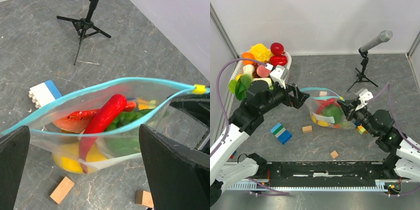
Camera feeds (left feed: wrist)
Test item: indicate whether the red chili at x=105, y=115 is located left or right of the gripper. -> right
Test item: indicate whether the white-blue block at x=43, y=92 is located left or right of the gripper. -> left
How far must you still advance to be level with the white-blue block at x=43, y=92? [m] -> 0.230
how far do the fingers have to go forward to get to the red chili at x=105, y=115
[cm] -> 7.3
